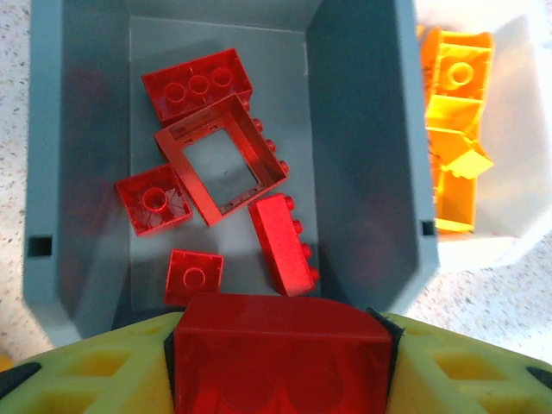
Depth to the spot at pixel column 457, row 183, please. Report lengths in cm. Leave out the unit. 24.9
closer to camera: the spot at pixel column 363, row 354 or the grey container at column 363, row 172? spot at pixel column 363, row 354
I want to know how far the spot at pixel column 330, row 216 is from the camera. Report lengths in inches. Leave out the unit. 8.7
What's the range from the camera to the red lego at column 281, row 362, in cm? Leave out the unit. 7.1
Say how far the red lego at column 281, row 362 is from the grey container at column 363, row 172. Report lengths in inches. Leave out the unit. 5.0
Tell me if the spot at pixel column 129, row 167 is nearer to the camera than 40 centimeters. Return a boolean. True
